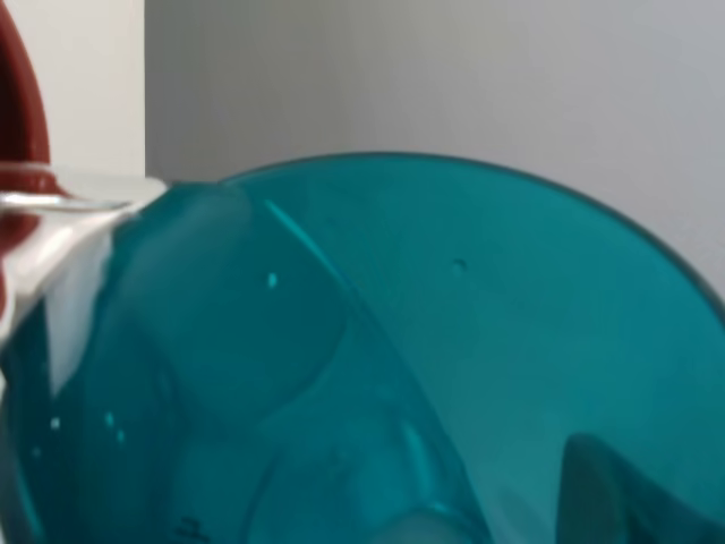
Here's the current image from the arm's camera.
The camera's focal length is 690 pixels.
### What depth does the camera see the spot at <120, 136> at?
About 24.2 cm

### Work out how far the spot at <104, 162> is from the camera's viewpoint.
About 23.5 cm

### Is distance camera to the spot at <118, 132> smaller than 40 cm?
Yep

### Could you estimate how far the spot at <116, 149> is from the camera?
About 24.0 cm

